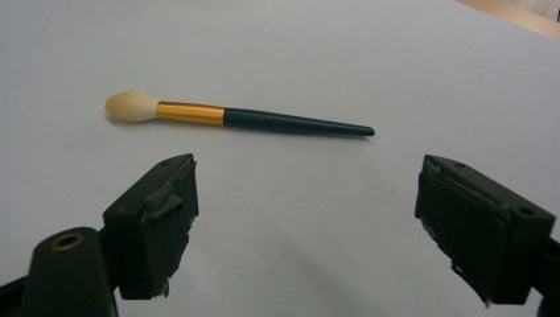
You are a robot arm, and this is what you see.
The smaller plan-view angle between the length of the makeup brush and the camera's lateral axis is 1 degree.
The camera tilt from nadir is 35 degrees.
